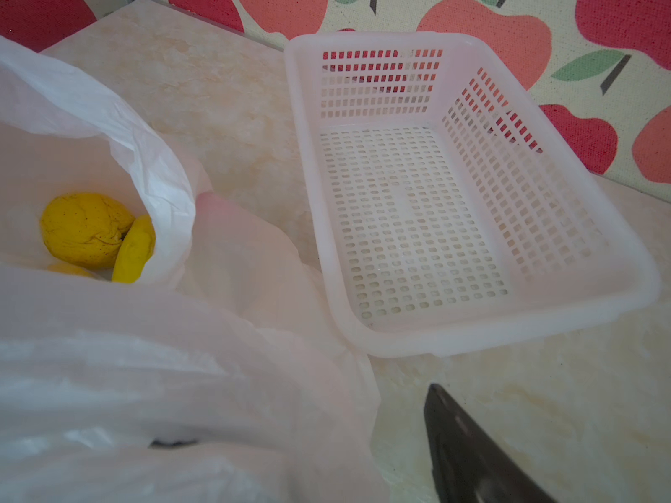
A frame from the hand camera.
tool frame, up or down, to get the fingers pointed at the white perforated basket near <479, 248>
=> Down.
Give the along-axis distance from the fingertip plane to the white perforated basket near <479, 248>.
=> 23.2cm.
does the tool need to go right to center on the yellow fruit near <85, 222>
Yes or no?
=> No.
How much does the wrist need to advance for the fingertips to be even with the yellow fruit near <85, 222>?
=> 16.4cm.
